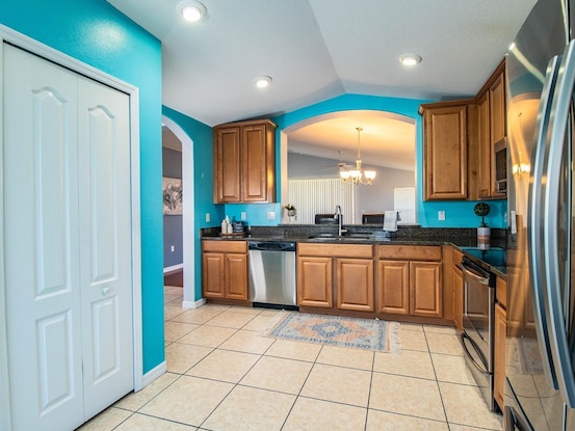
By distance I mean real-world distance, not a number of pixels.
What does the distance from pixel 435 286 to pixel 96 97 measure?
129 inches

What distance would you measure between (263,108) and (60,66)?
253 centimetres

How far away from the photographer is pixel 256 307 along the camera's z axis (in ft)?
12.9

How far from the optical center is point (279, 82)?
3299 millimetres

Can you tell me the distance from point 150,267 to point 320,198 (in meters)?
7.33

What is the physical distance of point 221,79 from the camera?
10.1 feet

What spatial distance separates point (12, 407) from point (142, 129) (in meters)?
1.67

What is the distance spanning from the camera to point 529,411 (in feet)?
2.86

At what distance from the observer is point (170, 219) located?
21.5 ft

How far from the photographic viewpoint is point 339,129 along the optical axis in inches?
218

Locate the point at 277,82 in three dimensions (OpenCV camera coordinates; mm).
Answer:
(-107, -1390, 3294)

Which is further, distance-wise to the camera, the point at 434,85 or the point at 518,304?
the point at 434,85

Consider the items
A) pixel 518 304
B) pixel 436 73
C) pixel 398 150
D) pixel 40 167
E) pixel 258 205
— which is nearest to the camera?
pixel 518 304

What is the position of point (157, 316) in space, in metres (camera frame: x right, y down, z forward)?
(-0.95, 0.74, 2.32)

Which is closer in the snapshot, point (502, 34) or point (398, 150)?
point (502, 34)

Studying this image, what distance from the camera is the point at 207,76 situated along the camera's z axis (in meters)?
2.98

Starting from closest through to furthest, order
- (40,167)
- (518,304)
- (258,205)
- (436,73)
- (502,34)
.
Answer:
1. (518,304)
2. (40,167)
3. (502,34)
4. (436,73)
5. (258,205)

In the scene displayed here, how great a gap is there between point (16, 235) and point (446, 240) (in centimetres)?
369

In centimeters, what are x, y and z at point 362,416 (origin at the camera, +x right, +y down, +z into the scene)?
(44, 118, 184)

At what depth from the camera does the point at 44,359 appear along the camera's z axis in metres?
1.61

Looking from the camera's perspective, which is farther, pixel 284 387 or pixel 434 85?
pixel 434 85

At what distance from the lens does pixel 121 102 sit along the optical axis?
2031mm

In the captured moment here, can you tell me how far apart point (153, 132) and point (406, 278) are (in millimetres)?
2742
